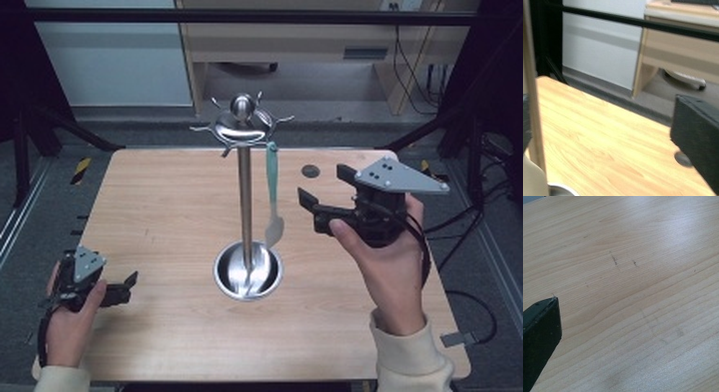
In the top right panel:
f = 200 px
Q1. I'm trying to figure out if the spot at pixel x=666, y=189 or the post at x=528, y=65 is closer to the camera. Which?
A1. the post at x=528, y=65

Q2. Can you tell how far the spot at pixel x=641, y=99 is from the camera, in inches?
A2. about 69.3 inches

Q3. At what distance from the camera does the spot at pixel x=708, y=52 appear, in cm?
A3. about 138.0 centimeters

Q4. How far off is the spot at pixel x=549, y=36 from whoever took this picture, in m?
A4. about 1.567 meters

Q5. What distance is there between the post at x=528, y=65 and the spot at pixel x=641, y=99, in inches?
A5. about 63.2 inches

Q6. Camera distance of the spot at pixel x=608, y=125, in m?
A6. about 0.574 meters

